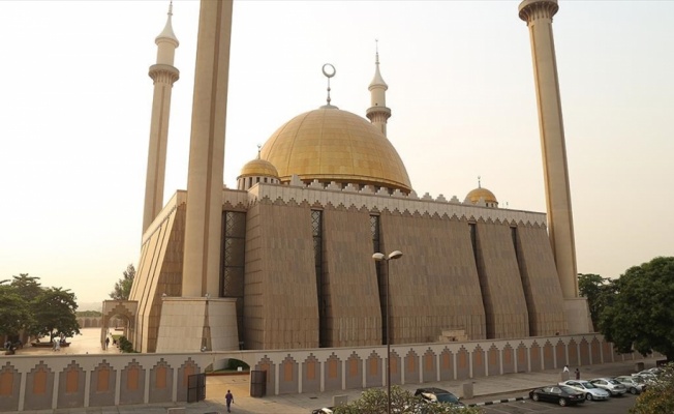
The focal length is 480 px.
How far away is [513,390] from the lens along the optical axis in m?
26.2

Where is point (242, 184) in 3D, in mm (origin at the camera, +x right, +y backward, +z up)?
(-8179, -41125, 1922)

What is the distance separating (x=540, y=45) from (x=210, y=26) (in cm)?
3343

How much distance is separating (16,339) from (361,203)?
36098 millimetres

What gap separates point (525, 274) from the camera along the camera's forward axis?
144 feet

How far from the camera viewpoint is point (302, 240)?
3412cm

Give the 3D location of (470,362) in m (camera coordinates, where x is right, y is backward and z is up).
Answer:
(8.54, -30.33, -9.92)

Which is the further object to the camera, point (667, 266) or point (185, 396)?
point (667, 266)

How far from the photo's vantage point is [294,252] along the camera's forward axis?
33.5m

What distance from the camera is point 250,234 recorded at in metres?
35.5

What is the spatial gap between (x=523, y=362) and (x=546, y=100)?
27717 mm

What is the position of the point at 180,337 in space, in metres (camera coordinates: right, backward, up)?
(-10.11, -30.70, -8.44)

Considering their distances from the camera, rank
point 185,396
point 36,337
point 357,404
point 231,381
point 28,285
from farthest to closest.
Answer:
point 28,285, point 36,337, point 231,381, point 185,396, point 357,404

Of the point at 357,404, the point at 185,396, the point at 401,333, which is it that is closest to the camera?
the point at 357,404

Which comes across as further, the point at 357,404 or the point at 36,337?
the point at 36,337

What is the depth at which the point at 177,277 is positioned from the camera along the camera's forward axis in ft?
115

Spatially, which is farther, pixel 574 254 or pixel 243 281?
pixel 574 254

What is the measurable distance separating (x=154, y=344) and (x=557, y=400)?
26.0 meters

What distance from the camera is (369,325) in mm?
34281

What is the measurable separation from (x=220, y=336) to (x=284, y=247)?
23.7 ft

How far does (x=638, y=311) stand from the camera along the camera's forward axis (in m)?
32.8

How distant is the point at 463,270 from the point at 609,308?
11.0 meters

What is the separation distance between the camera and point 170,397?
2262 centimetres
